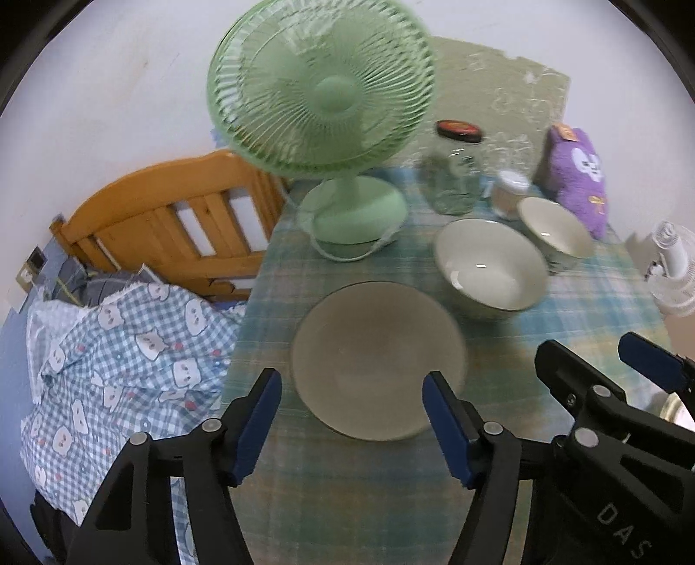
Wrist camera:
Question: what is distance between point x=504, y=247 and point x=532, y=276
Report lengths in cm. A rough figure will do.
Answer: I get 5 cm.

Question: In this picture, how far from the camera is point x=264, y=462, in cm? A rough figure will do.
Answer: About 20 cm.

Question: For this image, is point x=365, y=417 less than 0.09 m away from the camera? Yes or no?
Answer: No.

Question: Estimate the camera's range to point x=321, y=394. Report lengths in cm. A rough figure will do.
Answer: The camera is 18 cm from point x=321, y=394.

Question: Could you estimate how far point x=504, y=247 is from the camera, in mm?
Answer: Looks like 261 mm.

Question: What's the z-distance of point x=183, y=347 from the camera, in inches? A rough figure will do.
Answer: Point x=183, y=347 sits about 22 in away.

